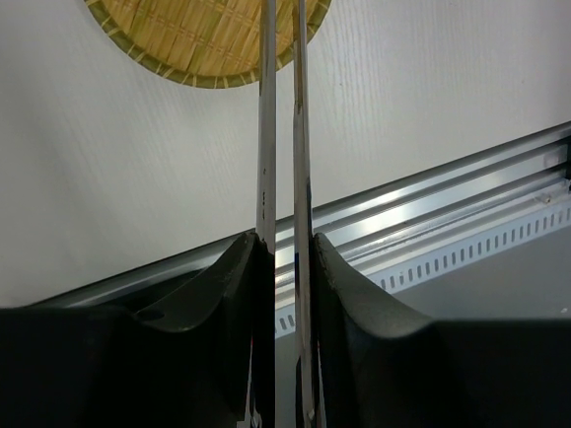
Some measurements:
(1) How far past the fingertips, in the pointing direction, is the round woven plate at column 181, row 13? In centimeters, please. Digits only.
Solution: 18.9
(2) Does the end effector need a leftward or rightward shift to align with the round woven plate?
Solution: left
